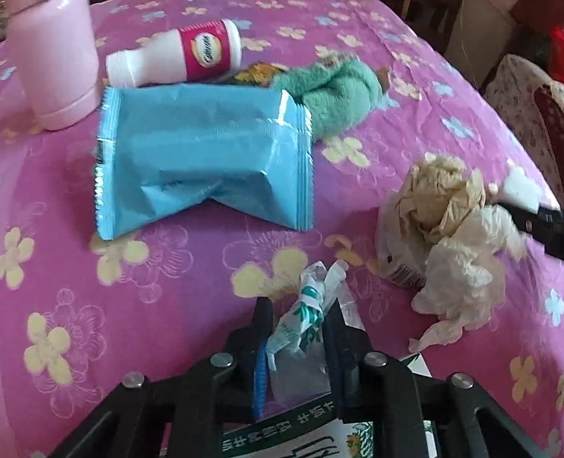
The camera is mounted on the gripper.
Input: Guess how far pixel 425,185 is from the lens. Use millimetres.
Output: 134
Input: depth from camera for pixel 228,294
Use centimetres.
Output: 13.9
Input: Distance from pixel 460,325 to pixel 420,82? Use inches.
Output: 12.0
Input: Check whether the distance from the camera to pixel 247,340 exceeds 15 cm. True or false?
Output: false
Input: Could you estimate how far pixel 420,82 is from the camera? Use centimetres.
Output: 29.9
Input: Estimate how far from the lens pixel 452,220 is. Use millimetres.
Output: 119
